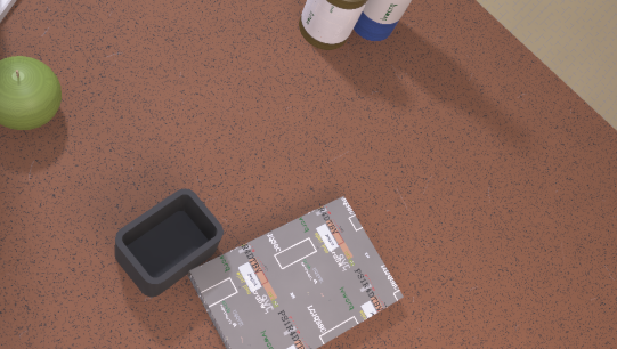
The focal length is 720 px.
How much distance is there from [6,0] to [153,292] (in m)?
0.364

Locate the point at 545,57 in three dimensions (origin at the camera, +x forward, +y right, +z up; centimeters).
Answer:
(186.4, 62.6, 30.9)

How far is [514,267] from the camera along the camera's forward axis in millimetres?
854

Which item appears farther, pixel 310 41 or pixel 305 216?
pixel 310 41

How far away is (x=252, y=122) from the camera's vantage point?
84.3 centimetres

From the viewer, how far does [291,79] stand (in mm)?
879

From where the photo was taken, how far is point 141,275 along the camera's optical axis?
694 millimetres

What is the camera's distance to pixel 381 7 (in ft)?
2.851

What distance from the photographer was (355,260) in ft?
2.584

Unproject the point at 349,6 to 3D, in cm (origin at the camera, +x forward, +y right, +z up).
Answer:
(82.5, 4.7, 19.3)

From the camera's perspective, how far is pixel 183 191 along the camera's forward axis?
0.736 meters

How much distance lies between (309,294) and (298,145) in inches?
7.18

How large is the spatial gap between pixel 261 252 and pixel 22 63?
0.303m

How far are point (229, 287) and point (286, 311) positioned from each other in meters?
0.063

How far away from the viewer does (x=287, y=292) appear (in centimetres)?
75.6
